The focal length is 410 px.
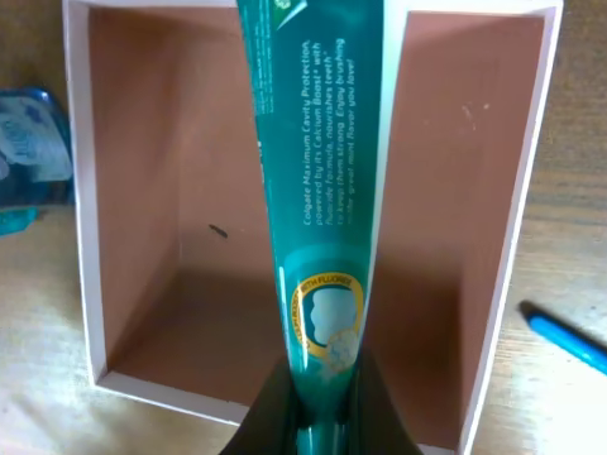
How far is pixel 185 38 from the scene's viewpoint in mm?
257

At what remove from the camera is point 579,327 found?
23.9 cm

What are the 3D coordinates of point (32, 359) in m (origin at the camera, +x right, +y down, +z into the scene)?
(-0.236, 0.115, 0.356)

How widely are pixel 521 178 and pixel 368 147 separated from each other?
10.8 centimetres

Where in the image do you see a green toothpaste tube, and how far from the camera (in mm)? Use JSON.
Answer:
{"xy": [316, 191], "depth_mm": 67}

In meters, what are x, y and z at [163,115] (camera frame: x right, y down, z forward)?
(-0.086, -0.069, 0.251)

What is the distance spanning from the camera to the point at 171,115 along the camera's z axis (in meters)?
0.260

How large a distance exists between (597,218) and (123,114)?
262 millimetres

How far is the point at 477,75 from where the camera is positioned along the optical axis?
222 millimetres

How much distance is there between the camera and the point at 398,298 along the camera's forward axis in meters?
0.262

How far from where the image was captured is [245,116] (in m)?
0.260

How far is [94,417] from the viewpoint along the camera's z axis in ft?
1.161

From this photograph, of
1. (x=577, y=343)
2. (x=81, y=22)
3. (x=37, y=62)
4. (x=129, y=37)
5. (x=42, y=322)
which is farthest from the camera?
(x=42, y=322)

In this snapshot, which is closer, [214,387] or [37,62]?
[214,387]

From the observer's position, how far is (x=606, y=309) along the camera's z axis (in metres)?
0.233

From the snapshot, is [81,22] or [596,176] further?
[596,176]

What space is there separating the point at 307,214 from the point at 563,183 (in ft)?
0.698

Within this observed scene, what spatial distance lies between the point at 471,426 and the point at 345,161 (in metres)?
0.159
